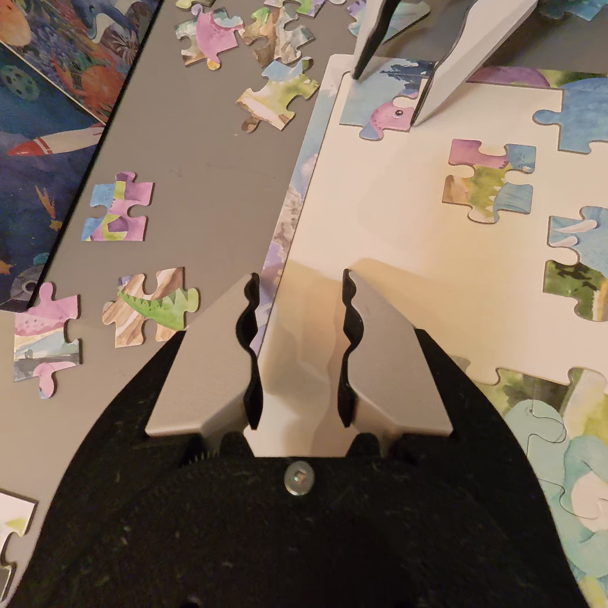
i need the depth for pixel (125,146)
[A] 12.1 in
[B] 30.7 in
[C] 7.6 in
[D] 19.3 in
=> C
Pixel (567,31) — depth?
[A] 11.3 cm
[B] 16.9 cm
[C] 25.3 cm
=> B
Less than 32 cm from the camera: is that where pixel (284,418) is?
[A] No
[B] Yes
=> B
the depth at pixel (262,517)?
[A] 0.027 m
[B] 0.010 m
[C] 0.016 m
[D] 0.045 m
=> D
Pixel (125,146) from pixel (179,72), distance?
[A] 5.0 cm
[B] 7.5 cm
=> B
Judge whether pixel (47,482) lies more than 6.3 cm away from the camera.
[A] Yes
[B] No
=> A
